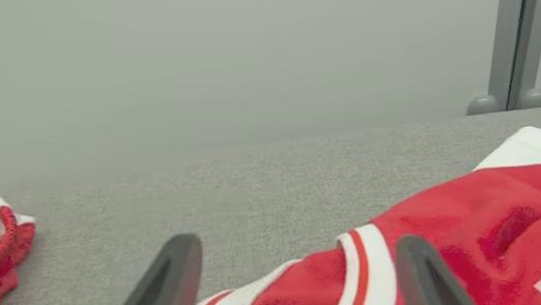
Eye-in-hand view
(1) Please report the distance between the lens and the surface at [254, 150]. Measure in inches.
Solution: It's 16.1 in away.
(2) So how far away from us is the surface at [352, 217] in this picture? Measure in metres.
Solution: That's 0.291 m.
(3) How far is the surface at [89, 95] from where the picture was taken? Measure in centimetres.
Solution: Around 69.0 cm.
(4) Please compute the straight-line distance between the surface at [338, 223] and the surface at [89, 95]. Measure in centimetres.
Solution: I get 49.6 cm.
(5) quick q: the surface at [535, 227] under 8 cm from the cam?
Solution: no
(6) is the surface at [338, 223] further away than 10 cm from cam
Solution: yes
